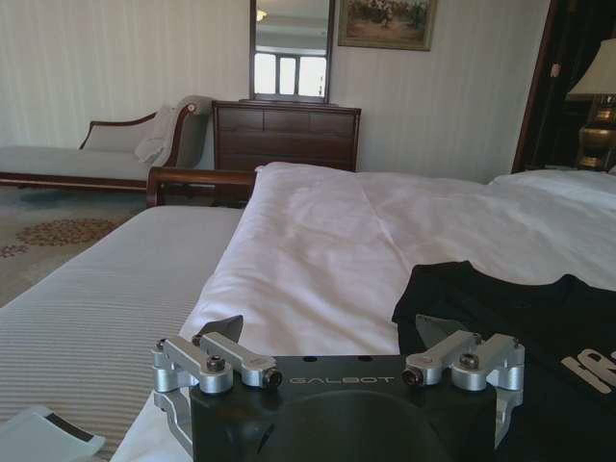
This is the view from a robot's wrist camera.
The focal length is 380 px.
Operator: How far back is point (390, 77) relative to point (526, 437), as seen by the camera? No need to be exact.
Robot: roughly 3.0 metres
Operator: From this vantage point, how far off is point (210, 157)? No need to be exact.
Robot: roughly 3.3 metres
Operator: I'd like the distance from the camera to point (489, 93). No need to be exact.
Robot: roughly 3.3 metres
Operator: Would you say point (51, 307) or point (339, 320) is farther from the camera?
Robot: point (51, 307)
Operator: How far away from the viewer does point (115, 95) sit? No need to be exact.
Robot: roughly 3.2 metres
